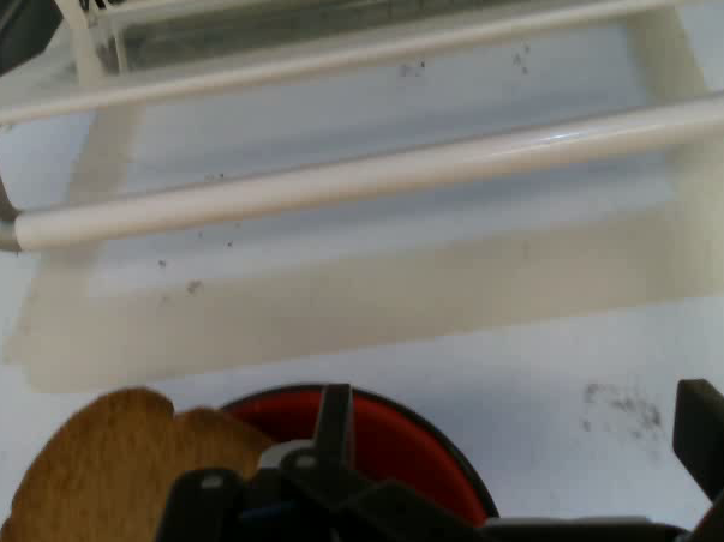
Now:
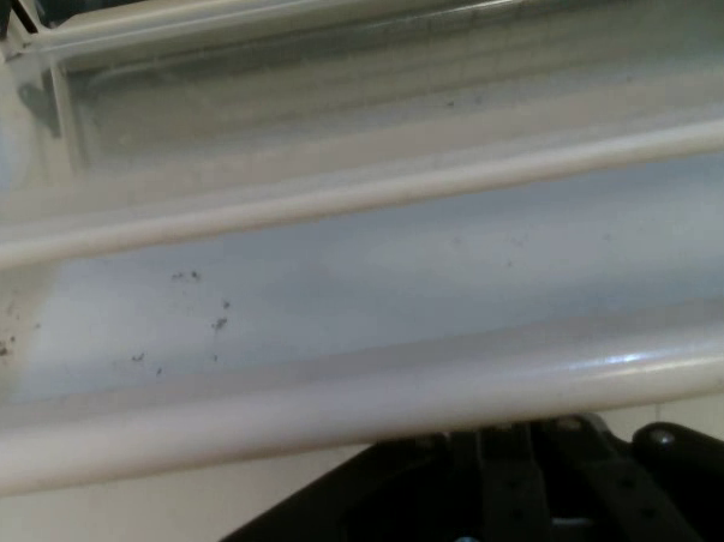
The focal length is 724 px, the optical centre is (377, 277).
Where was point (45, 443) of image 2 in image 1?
[160, 202]
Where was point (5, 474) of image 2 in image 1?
[139, 218]
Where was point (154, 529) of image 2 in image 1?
[198, 327]
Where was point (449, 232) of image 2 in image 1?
[400, 144]
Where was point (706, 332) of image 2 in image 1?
[505, 138]
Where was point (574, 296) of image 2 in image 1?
[483, 183]
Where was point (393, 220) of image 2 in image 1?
[361, 137]
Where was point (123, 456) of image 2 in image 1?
[202, 209]
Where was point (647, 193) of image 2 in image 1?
[538, 117]
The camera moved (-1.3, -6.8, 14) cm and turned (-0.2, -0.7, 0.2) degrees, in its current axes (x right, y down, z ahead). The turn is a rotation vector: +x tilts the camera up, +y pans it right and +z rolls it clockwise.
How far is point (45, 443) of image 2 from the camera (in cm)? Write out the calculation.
Match in image 1: (160, 202)
Lens distortion: small
Corrected for the turn = (160, 202) rotated by (0.2, 0.7, -0.2) degrees = (169, 200)
Disparity in y = 200 - 443 = -243 px
Pixels from centre = 200 - 277 = -77 px
Depth = (focal length * move down - pixels from centre * move ahead) / disparity = (724 * (-6.8) - (-77) * 14) / (-243) = (-4923.2 - (-1078)) / (-243) = -3845.2 / (-243) = 15.8 cm
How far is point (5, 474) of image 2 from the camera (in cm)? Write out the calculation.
Match in image 1: (139, 218)
Lens distortion: small
Corrected for the turn = (139, 218) rotated by (0.2, 0.7, -0.2) degrees = (148, 217)
Disparity in y = 217 - 474 = -257 px
Pixels from centre = 217 - 277 = -60 px
Depth = (focal length * move down - pixels from centre * move ahead) / disparity = (724 * (-6.8) - (-60) * 14) / (-257) = (-4923.2 - (-840)) / (-257) = -4083.2 / (-257) = 15.9 cm
